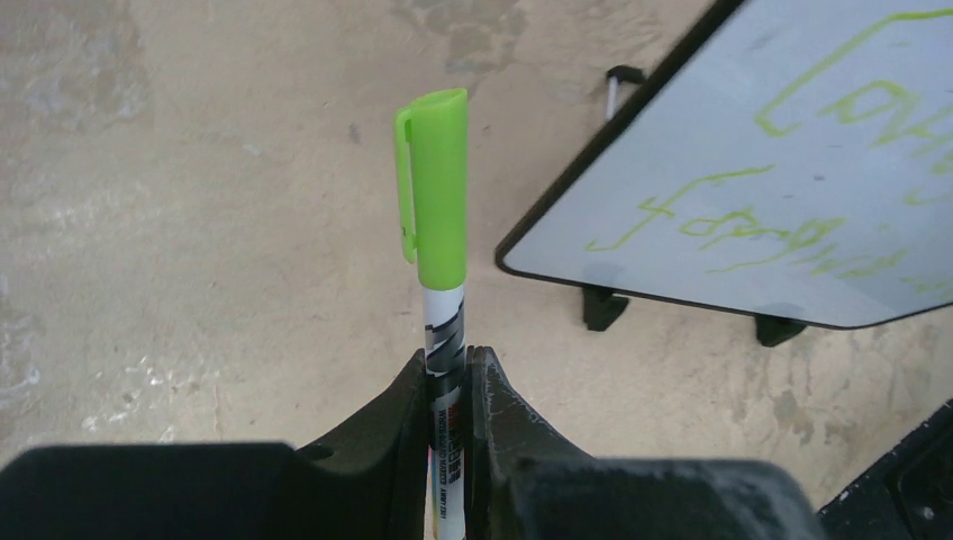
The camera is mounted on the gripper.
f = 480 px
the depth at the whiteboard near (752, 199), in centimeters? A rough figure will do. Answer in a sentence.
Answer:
Along the camera's viewing axis, the whiteboard near (752, 199) is 20cm out.
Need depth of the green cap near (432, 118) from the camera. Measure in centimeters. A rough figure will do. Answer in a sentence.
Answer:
The green cap near (432, 118) appears at a camera distance of 9cm.
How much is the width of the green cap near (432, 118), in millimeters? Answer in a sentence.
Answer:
The real-world width of the green cap near (432, 118) is close to 14mm.
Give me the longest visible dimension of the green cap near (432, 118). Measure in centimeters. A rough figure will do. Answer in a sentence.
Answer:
Judging from the image, the green cap near (432, 118) is about 4cm long.
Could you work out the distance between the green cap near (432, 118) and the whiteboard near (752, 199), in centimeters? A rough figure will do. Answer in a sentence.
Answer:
The green cap near (432, 118) and the whiteboard near (752, 199) are 16cm apart.
